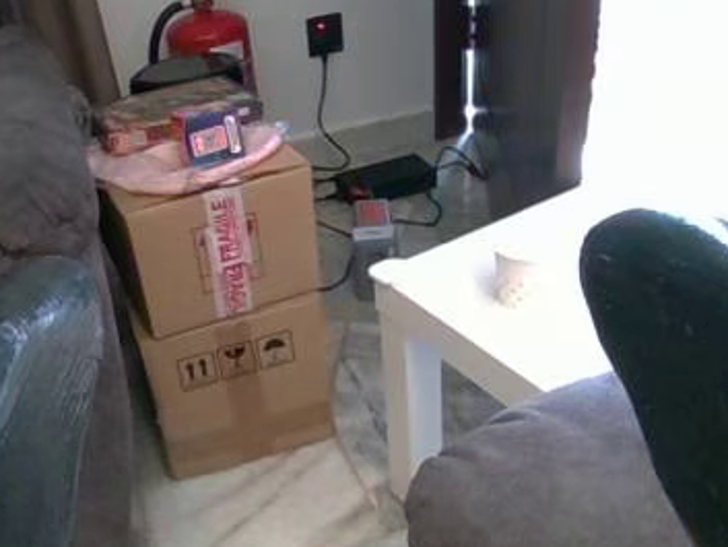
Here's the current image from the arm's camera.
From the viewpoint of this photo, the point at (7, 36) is 1.09 metres away.
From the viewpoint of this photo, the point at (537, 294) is 0.86 metres away.
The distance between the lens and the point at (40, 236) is 0.68 metres.
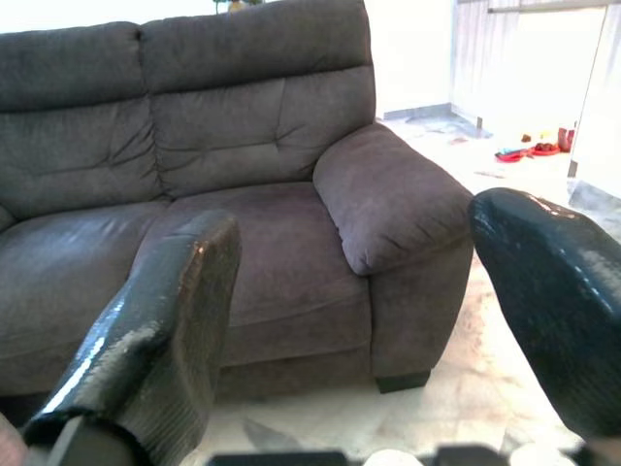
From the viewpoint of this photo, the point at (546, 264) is 0.07 metres away.
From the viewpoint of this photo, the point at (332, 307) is 0.80 metres away.
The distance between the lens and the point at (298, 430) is 0.95 metres.
